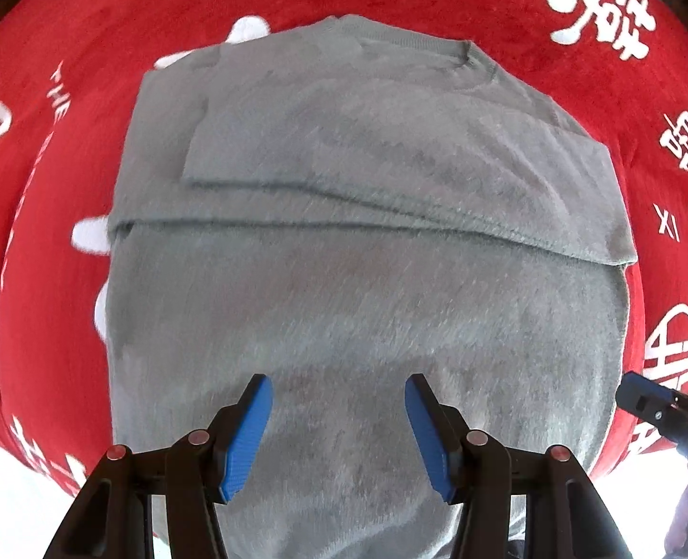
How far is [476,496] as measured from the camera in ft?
0.165

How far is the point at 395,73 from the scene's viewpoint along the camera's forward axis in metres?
0.215

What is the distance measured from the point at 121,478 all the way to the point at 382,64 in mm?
315

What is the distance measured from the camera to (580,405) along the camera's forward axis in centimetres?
16.6

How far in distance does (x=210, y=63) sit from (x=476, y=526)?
321 mm

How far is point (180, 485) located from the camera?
0.051 meters

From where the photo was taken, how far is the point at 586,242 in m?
0.190

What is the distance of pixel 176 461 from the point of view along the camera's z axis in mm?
59

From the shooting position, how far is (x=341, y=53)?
21.1 centimetres

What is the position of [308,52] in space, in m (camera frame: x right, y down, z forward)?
(-0.030, -0.205, 0.206)

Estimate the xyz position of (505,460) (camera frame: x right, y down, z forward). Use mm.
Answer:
(44, 47, 59)

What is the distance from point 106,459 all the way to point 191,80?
0.270 meters

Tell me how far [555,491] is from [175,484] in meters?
0.099

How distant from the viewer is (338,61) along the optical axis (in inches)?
8.20

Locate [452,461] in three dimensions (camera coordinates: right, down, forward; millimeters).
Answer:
(31, 50, 67)

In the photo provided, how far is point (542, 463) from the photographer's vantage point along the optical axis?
6.1cm
